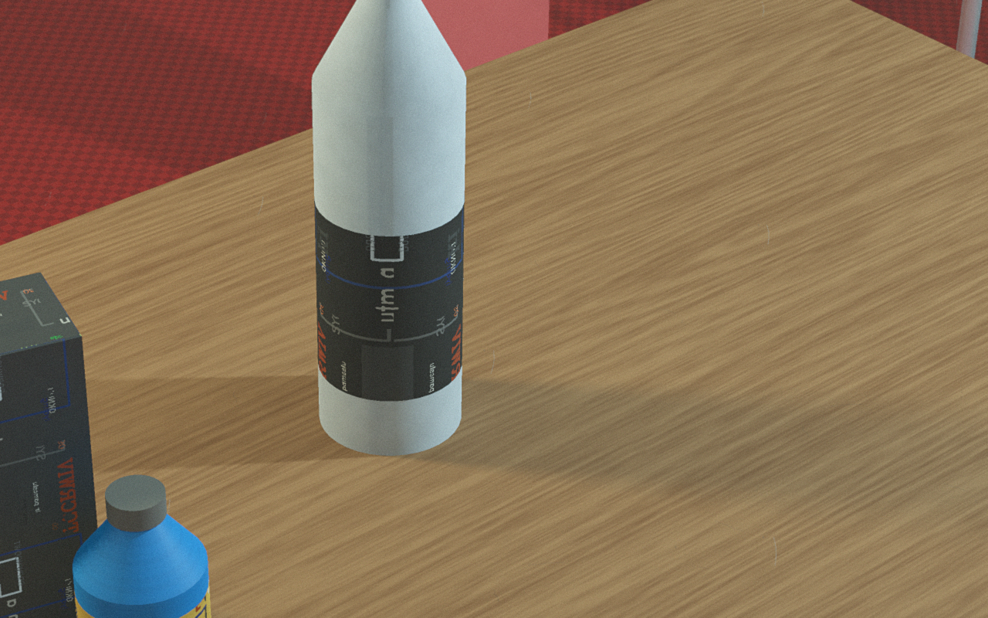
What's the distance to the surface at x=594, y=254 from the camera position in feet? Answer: around 5.7 feet
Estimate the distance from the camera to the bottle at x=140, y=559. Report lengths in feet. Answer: around 4.2 feet
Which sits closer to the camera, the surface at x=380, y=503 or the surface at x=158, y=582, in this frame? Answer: the surface at x=158, y=582
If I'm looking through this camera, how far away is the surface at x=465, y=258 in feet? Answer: around 5.7 feet
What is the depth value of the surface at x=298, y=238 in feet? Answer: around 5.8 feet
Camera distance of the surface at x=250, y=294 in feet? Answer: around 5.6 feet
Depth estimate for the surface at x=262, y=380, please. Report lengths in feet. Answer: around 5.3 feet
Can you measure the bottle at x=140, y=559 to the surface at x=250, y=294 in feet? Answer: around 1.5 feet
